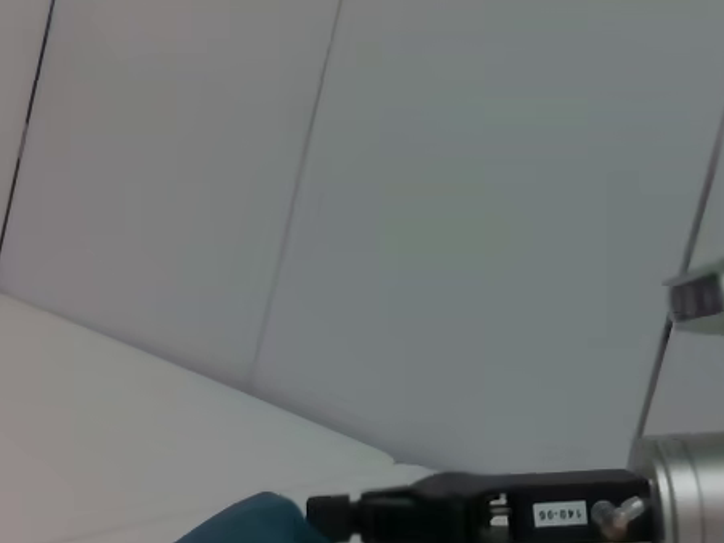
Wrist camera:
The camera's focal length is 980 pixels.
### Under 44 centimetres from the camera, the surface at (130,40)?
No.

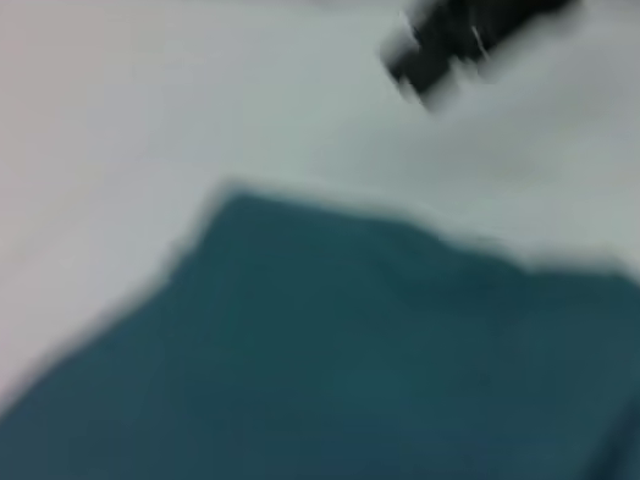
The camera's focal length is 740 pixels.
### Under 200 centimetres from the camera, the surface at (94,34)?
Yes.

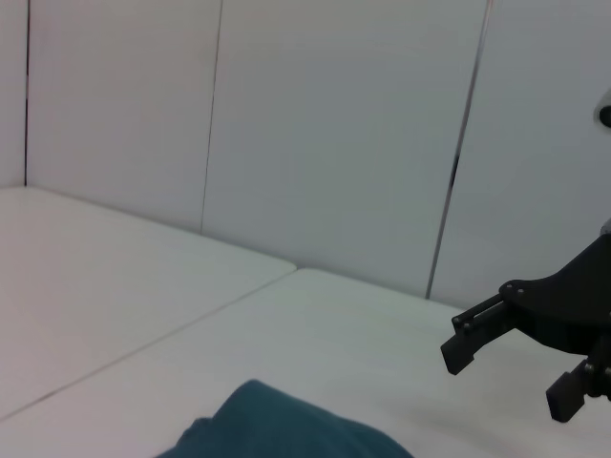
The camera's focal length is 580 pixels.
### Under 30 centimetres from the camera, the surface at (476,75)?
No.

